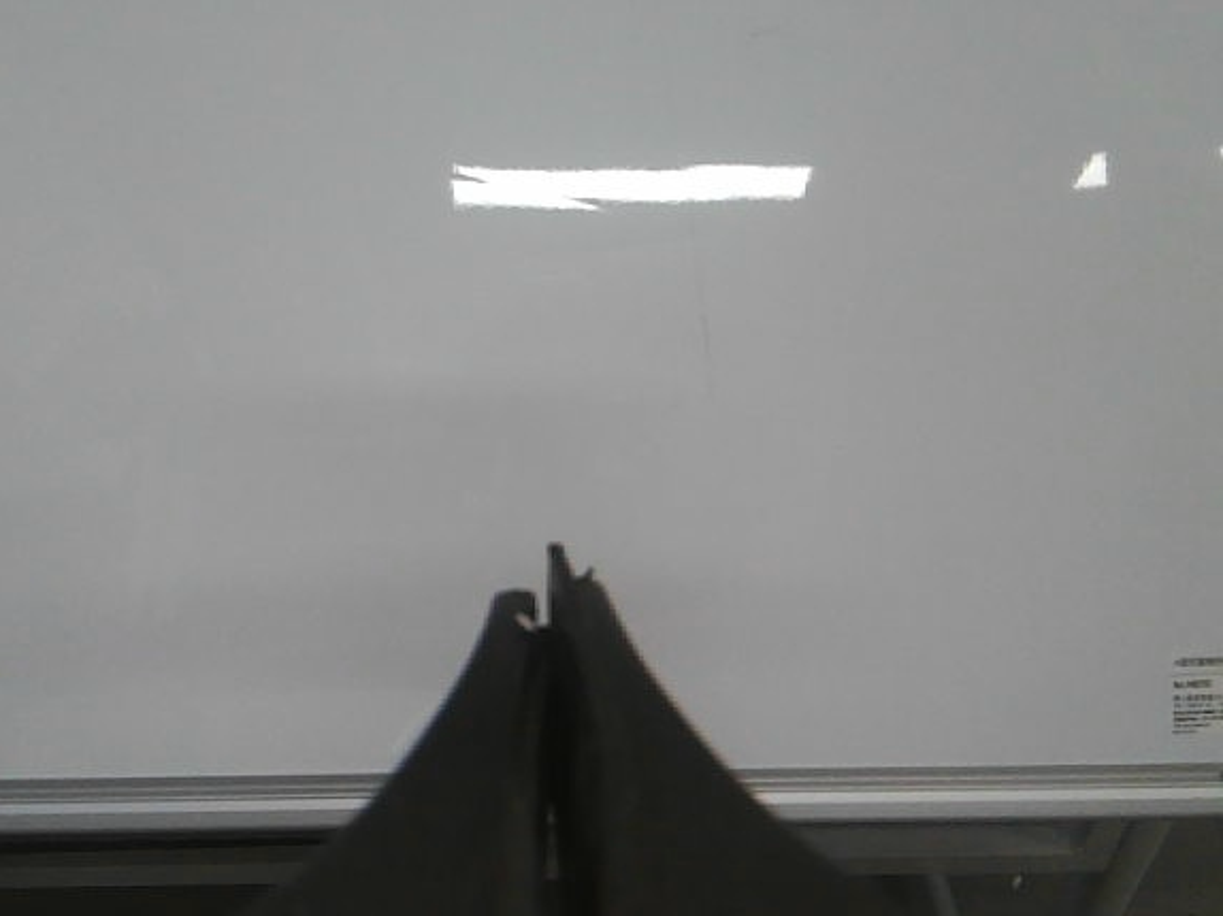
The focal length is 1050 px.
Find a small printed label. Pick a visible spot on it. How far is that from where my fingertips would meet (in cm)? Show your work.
Where the fingertips would meet: pixel (561, 668), depth ≈ 11.7 cm
Small printed label: pixel (1198, 697), depth ≈ 36.0 cm
Ahead = object depth − fingertip depth = 36.0 − 11.7 = 24.3 cm
Right of the fingertips ≈ 22.3 cm
Down from the fingertips ≈ 7.6 cm
Total distance = √(ahead² + right² + down²) = √(24.3² + 22.3² + 7.6²) = 33.8 cm
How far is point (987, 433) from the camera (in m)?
0.347
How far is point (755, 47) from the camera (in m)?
0.338
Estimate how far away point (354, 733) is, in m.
0.362
